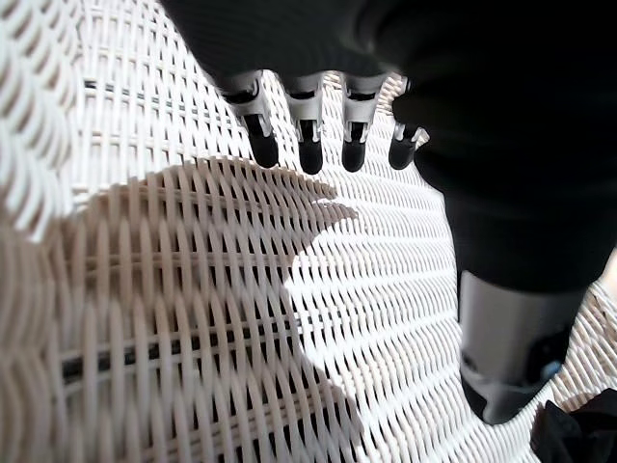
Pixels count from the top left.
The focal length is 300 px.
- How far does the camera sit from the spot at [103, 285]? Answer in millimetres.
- 89 mm
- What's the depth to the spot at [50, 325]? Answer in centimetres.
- 7.6 cm
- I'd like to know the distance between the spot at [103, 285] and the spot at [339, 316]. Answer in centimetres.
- 9.6 cm
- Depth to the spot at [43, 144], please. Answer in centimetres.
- 8.4 cm
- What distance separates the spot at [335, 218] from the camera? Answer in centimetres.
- 17.7 cm
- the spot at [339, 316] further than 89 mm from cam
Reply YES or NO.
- YES
